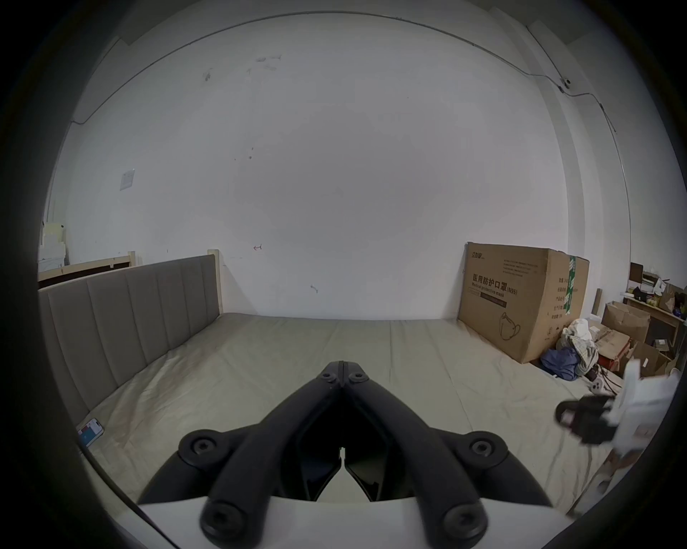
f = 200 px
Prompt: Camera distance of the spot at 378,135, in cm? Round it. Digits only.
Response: 100

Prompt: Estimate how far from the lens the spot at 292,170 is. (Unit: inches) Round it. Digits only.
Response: 40

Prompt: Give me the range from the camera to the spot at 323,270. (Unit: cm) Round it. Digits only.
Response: 112

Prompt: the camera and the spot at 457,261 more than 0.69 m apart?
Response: yes

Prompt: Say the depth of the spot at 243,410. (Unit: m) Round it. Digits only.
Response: 0.41

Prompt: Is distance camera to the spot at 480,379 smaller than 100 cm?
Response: yes

